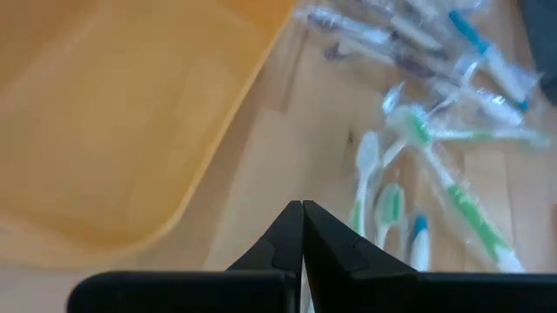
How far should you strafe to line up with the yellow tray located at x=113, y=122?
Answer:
Left: 0.115 meters
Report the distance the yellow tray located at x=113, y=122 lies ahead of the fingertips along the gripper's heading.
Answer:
0.075 meters
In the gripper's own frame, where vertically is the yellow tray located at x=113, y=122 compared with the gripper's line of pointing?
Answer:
Up: 0.017 meters
